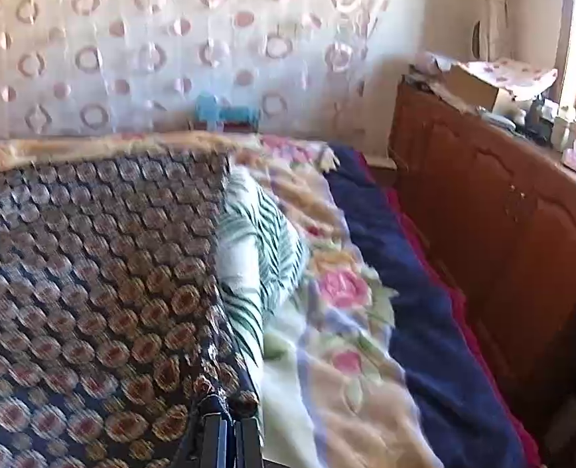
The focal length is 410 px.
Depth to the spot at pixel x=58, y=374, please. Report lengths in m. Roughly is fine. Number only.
0.18
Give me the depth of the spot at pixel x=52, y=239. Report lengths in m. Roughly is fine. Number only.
0.27
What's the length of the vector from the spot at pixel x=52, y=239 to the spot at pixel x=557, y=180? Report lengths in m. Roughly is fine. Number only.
1.26
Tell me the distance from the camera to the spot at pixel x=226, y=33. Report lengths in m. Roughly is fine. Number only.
1.82
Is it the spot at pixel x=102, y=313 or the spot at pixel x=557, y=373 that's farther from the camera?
spot at pixel x=557, y=373
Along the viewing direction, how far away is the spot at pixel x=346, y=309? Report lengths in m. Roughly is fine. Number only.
0.72
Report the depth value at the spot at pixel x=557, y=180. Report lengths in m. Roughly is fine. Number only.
1.06
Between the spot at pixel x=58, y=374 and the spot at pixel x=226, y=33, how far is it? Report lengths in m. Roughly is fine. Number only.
1.95
